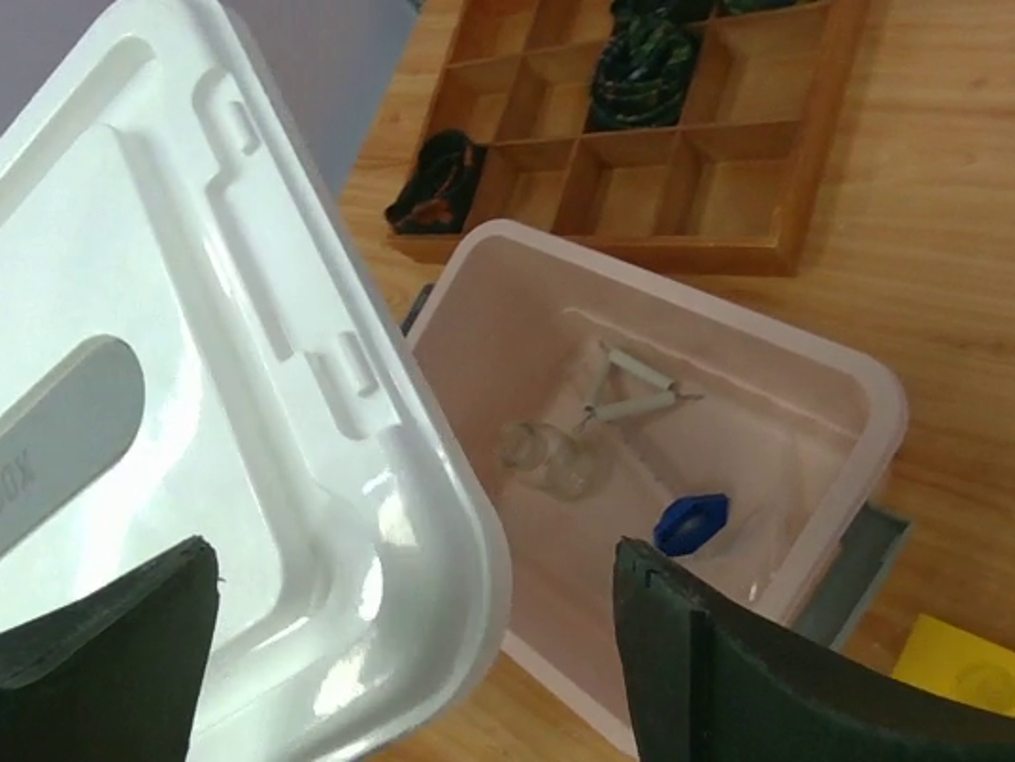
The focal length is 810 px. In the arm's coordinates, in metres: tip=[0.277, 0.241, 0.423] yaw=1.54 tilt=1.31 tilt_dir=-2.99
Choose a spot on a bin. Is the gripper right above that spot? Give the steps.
Bin: at (863, 404)
Spot straight below the gripper: (437, 562)
Offset right in the image ≈ 0.050 m
Offset up in the image ≈ 0.120 m
Image right, in the arm's axes = (cos(yaw), sin(yaw)) = (cos(1.54), sin(1.54)) = (0.031, 1.000)
Image up, in the arm's axes = (-sin(yaw), cos(yaw)) = (-1.000, 0.031)
Move = offset right · image right + offset up · image up = 0.050 · (0.031, 1.000) + 0.120 · (-1.000, 0.031) = (-0.118, 0.054) m
New position = tip + move = (0.277, 0.241) + (-0.118, 0.054) = (0.159, 0.295) m
Distance to move = √((-0.118)² + 0.054²) = 0.130 m
Lined up (within 0.02 m)? 0.130 ≥ 0.02, so no
